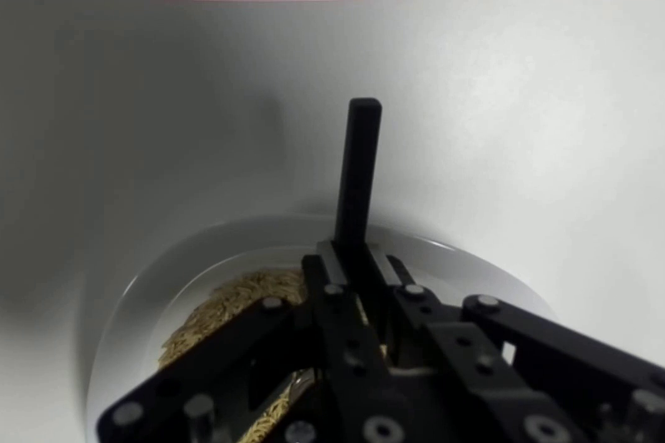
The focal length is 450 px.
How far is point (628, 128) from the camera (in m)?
0.203
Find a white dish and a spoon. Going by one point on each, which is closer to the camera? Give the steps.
White dish: pixel (128, 339), depth ≈ 21.6 cm
Spoon: pixel (359, 169), depth ≈ 15.7 cm
Depths: 15.7 < 21.6
Closer: spoon
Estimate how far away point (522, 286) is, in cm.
22.8
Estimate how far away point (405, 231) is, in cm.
22.0
